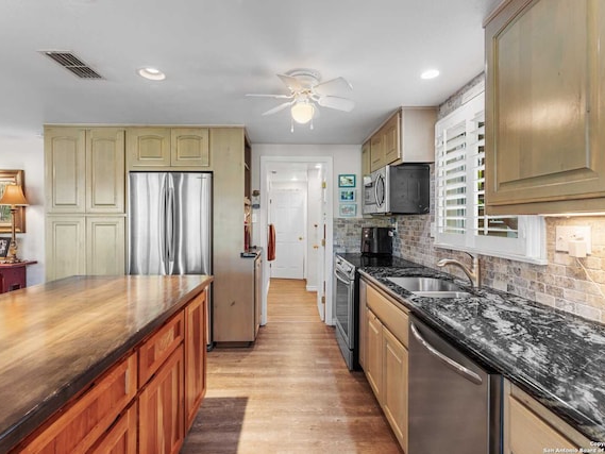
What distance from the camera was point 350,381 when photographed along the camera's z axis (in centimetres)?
270

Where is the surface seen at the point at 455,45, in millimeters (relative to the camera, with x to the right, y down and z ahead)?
(873, -1039, 1824)

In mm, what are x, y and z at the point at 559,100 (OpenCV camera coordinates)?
(874, -431, 1096)

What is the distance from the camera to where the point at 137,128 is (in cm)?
328

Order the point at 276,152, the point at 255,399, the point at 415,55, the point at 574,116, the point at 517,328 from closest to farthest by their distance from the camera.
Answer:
the point at 574,116, the point at 517,328, the point at 415,55, the point at 255,399, the point at 276,152

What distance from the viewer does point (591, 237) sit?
4.53 ft

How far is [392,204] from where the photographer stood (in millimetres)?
2933

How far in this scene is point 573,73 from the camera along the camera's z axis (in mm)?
1038

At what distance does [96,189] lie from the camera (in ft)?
10.7

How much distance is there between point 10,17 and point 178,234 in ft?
6.84

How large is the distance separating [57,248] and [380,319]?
3339 millimetres

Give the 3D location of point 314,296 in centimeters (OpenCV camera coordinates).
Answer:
(21, 127, 579)

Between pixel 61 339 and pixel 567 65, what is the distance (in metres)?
1.91

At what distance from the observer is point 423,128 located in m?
2.76

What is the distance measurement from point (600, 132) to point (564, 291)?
0.88m

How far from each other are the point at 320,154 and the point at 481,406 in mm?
3505

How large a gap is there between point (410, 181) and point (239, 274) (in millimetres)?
1978

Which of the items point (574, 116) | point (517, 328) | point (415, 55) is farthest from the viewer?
point (415, 55)

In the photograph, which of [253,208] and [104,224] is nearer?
[104,224]

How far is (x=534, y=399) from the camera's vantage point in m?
0.82

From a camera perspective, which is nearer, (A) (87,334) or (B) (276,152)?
(A) (87,334)

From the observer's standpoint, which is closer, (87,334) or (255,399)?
(87,334)

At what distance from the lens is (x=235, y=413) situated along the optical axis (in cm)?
224
